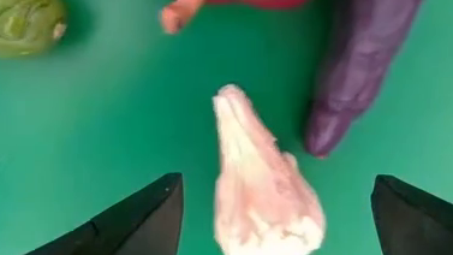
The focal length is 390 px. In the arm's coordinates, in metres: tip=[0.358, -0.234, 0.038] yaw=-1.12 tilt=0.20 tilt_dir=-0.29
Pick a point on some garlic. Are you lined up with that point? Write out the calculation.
Garlic: pixel (270, 220)
Where the gripper would land: (253, 171)
Offset right in the picture ≈ 0.004 m
Offset up in the picture ≈ -0.014 m
Picture right, in the arm's axes = (cos(yaw), sin(yaw)) = (cos(-1.12), sin(-1.12)) = (0.436, -0.900)
Picture up, in the arm's axes = (-sin(yaw), cos(yaw)) = (0.900, 0.436)
Move = offset right × picture right + offset up × picture up = 0.004 × (0.436, -0.900) + (-0.014) × (0.900, 0.436) = (-0.011, -0.010) m
Target = tip + move = (0.358, -0.234) + (-0.011, -0.010) = (0.347, -0.244) m
Distance to move = √((-0.011)² + (-0.010)²) = 0.015 m
Lined up (within 0.02 m)? 0.015 < 0.02, so yes
